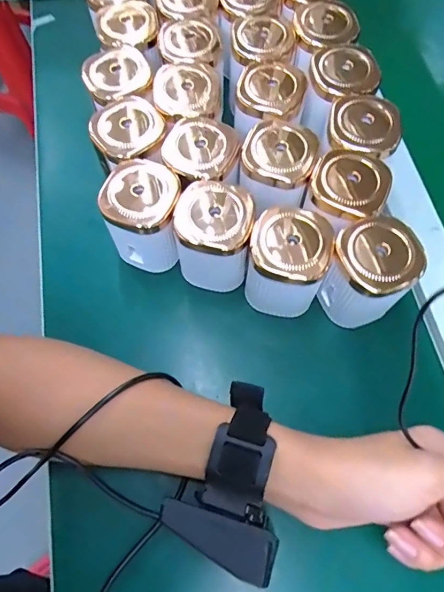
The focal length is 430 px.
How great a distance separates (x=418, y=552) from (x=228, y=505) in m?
0.107

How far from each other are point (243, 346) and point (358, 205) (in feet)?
0.481

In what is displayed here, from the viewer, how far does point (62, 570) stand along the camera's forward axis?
0.293 m

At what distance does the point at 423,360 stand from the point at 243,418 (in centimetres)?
16.0

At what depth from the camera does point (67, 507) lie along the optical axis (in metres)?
0.302

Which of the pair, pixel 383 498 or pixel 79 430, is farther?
pixel 79 430

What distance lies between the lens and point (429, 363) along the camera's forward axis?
32.9 centimetres

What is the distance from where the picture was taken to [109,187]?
300 millimetres

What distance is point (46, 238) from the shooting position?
1.276 ft

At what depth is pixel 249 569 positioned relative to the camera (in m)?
0.241

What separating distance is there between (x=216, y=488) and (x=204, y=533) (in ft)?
0.082

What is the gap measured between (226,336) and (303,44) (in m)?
0.263

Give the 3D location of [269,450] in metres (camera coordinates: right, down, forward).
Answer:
(0.027, 0.087, 0.245)

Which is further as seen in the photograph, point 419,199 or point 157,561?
point 419,199

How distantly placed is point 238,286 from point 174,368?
108 mm

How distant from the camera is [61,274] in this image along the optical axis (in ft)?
1.308

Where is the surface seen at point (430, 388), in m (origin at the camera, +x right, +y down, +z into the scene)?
(0.158, 0.070, 0.328)

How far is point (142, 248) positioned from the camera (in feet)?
1.095

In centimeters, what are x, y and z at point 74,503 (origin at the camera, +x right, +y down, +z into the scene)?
(-10.5, 14.7, 30.4)

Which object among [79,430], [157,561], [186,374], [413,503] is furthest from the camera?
[186,374]

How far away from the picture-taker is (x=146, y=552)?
285mm

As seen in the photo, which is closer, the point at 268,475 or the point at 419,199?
the point at 268,475

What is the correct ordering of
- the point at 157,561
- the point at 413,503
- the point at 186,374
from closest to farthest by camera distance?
1. the point at 413,503
2. the point at 157,561
3. the point at 186,374
